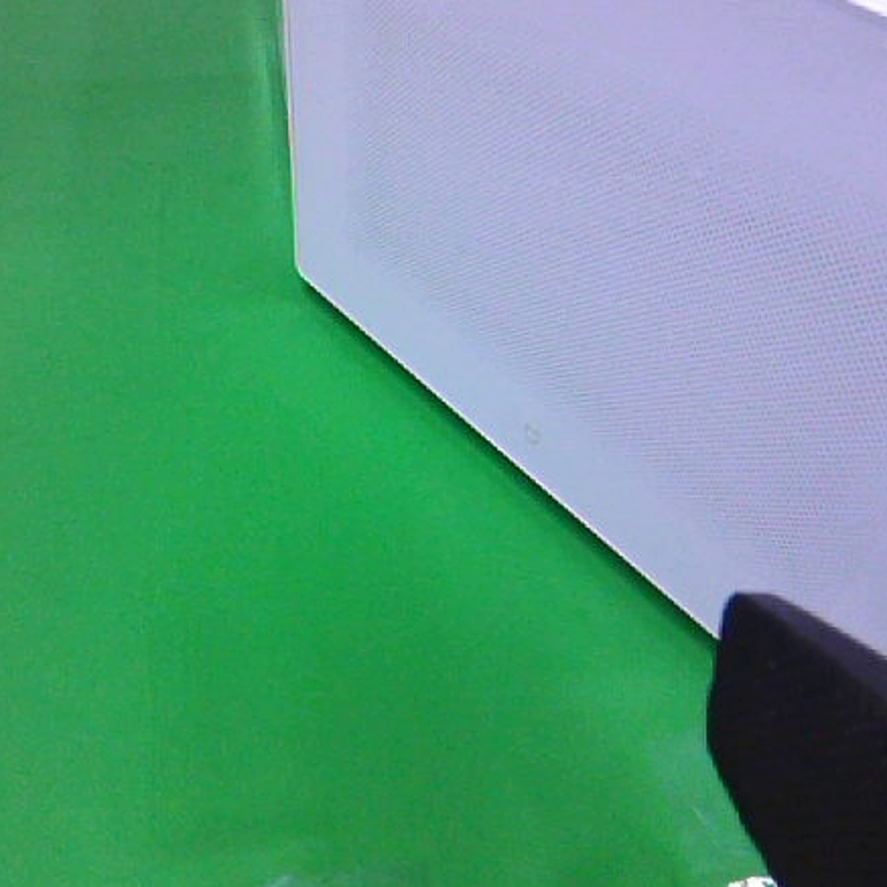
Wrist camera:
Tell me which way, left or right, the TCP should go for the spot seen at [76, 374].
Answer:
left
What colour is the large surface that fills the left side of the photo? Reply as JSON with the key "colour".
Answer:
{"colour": "green"}
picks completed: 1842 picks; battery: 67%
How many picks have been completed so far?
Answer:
1842 picks
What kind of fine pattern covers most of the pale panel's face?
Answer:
A grid of tiny dots
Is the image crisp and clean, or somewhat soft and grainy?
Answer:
Somewhat soft and grainy
